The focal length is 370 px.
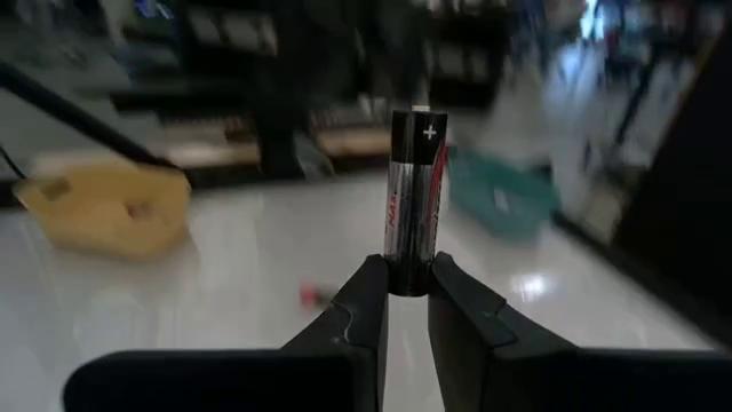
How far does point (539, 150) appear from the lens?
2.898 meters

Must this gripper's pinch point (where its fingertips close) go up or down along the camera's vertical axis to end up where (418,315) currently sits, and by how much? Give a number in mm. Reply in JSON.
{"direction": "down", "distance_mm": 88}

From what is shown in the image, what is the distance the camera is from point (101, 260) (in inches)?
15.77

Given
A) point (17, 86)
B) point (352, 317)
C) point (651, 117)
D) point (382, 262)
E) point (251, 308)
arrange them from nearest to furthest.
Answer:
point (352, 317) < point (382, 262) < point (251, 308) < point (17, 86) < point (651, 117)

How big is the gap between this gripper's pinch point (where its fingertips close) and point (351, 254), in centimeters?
33.8

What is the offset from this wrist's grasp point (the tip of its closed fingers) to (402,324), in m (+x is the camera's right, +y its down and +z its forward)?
(0.022, 0.094, 0.252)

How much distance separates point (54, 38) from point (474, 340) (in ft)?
15.360

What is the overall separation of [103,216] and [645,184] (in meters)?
1.665

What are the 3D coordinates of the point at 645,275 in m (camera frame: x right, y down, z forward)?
(0.328, 0.078, 0.436)

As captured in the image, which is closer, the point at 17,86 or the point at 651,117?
the point at 17,86

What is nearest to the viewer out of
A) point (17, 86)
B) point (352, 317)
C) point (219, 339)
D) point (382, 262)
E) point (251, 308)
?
point (352, 317)

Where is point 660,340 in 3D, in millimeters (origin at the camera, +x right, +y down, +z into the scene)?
(294, 132, 370)

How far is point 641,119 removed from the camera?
2.902 meters

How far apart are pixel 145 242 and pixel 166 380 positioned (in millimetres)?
422

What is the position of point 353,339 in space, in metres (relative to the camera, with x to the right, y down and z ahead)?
(-0.002, 0.021, 0.061)

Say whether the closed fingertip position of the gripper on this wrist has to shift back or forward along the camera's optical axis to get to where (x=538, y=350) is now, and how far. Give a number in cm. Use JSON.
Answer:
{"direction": "back", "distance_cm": 5.3}

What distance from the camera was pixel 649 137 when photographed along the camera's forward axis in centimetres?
288.0

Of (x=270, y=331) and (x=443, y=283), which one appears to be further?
(x=270, y=331)

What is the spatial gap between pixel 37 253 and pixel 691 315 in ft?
2.325

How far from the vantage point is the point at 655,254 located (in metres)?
1.416

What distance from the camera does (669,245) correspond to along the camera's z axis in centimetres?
137.0

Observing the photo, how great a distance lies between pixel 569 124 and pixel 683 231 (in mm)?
2535

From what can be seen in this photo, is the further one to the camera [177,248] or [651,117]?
[651,117]

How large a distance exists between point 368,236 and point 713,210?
4.556ft

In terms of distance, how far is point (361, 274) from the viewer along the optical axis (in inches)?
3.55

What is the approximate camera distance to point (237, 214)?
49.4 cm

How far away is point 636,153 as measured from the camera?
273.5 cm
